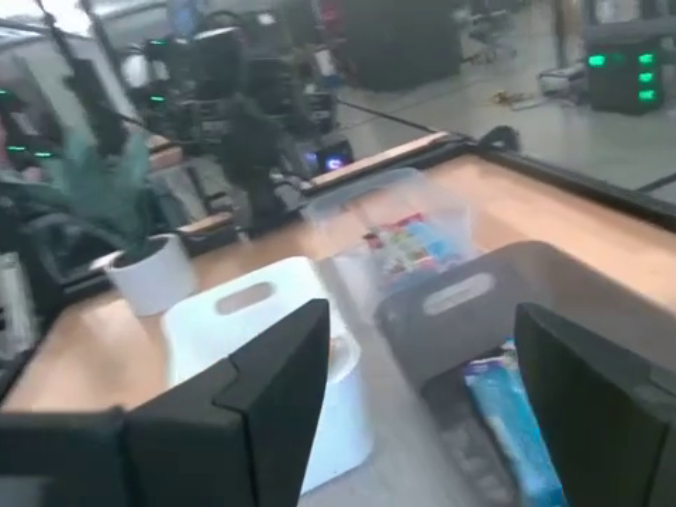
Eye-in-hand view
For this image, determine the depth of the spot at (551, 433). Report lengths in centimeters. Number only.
8.5
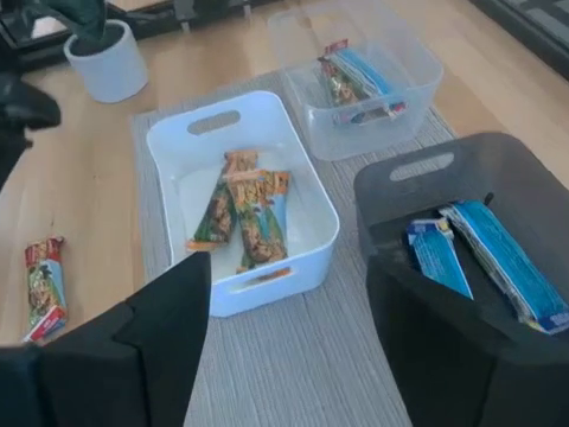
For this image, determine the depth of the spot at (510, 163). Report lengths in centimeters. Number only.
32.8
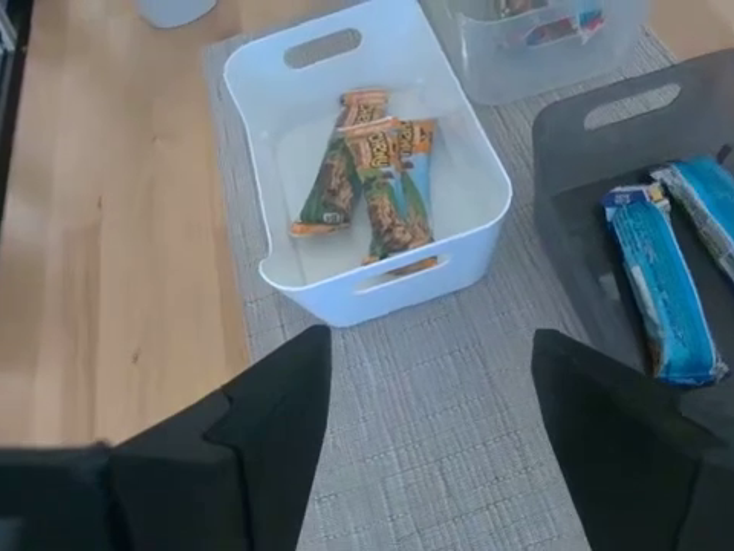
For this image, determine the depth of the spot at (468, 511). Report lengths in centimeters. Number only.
26.2
